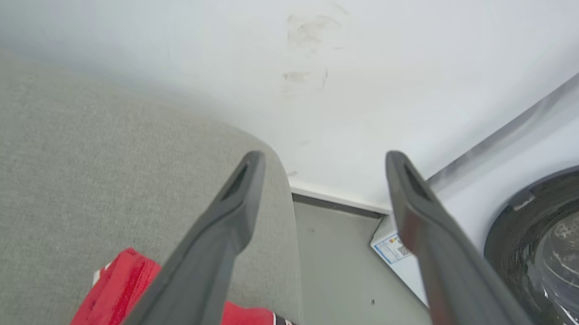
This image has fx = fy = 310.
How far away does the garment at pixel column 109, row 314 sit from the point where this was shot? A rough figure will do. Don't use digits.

Nineteen centimetres.

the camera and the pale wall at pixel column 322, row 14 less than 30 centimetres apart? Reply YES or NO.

NO.

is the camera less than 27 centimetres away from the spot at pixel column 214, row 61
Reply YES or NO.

NO.

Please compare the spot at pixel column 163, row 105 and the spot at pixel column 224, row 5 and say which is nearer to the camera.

The spot at pixel column 163, row 105.

